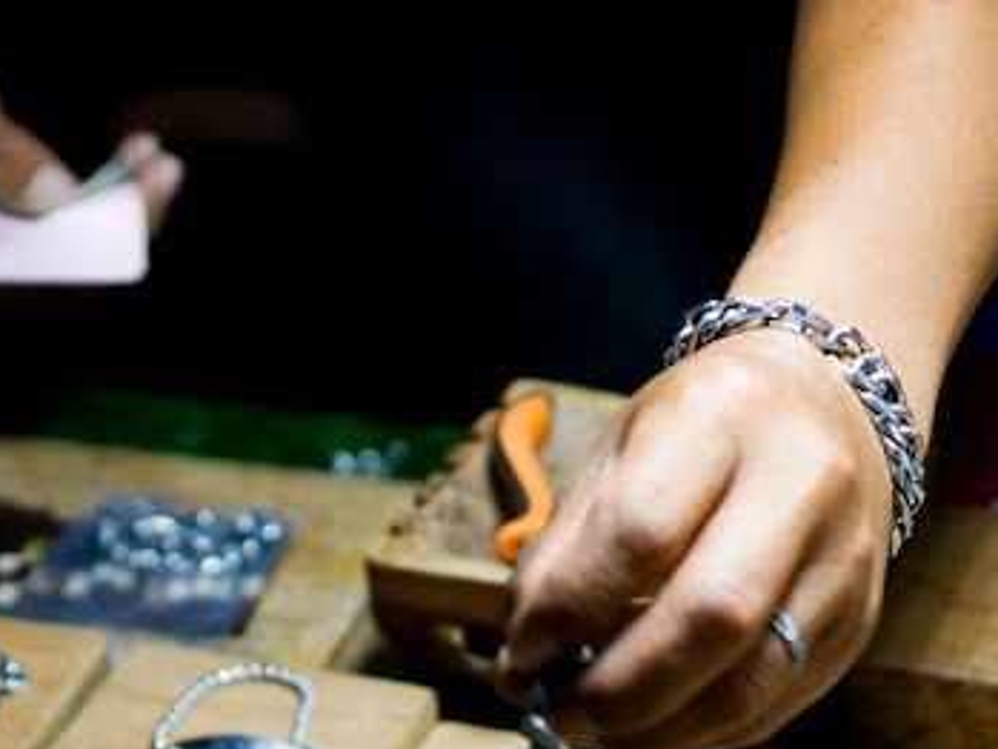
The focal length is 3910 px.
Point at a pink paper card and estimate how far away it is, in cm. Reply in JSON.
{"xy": [30, 241], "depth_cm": 125.5}
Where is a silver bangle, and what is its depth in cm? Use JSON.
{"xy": [850, 367], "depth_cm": 86.7}
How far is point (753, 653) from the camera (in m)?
0.830
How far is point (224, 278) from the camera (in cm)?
145.3
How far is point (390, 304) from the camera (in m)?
1.436
